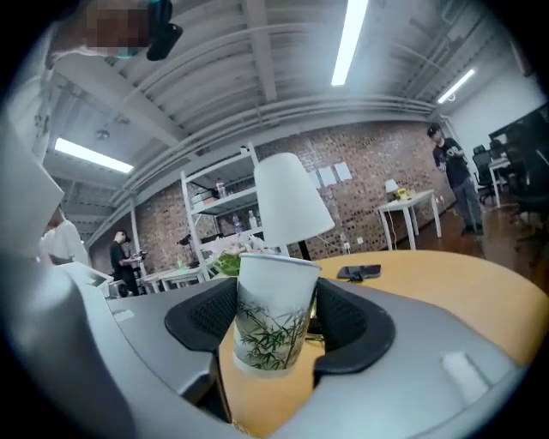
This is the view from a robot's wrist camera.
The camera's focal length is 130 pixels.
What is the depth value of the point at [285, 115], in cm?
169.8 cm
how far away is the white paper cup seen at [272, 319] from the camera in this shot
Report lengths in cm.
7.0 cm
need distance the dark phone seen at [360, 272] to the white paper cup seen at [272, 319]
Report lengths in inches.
16.6 in
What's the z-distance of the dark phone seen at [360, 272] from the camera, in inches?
14.3 in
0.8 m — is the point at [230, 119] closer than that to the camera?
no
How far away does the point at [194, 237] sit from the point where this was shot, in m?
1.330 m
